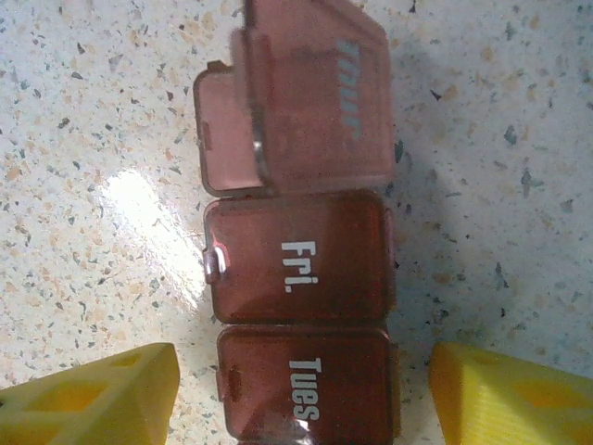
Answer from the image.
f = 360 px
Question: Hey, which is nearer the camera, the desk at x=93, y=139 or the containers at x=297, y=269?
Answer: containers

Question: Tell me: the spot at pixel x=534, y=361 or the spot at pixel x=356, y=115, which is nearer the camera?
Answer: spot at pixel x=356, y=115

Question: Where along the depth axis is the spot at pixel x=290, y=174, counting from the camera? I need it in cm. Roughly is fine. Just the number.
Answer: 6

